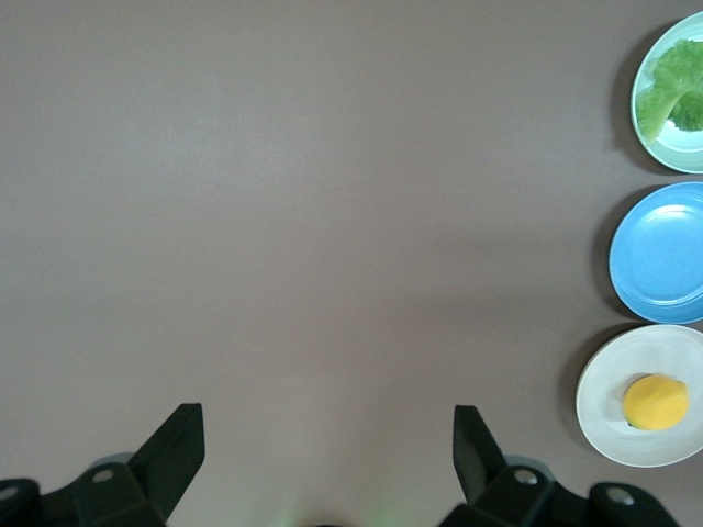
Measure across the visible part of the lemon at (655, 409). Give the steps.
True span: about 7.6 cm
Opposite edges: (655, 374), (655, 429)
Span in the image = 429 - 374 = 55 px
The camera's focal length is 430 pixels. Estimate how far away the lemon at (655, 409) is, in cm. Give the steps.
Distance from the camera = focal length * true span / span in the image = 430 * 7.6 / 55 = 59.4 cm
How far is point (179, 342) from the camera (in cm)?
63.9
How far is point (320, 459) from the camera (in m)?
0.671
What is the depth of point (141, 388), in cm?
65.4
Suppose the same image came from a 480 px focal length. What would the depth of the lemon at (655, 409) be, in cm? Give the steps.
Distance from the camera = focal length * true span / span in the image = 480 * 7.6 / 55 = 66.3 cm
